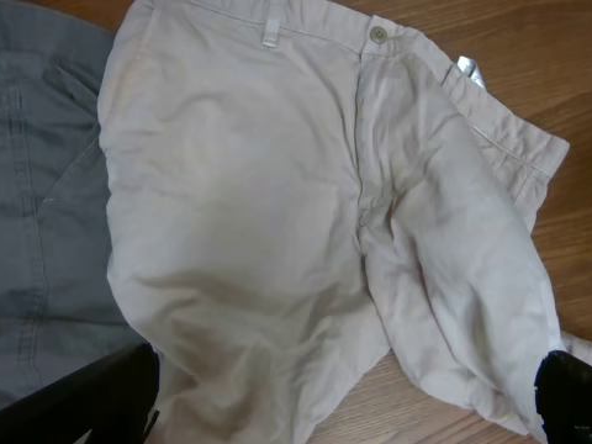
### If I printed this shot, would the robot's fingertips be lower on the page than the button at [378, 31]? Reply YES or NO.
YES.

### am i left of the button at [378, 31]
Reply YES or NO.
YES

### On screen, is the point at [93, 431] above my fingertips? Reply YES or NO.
NO.

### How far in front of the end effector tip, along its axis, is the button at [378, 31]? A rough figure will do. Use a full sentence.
The forward offset of the button at [378, 31] from the gripper's fingertips along the approach axis is 37 centimeters.

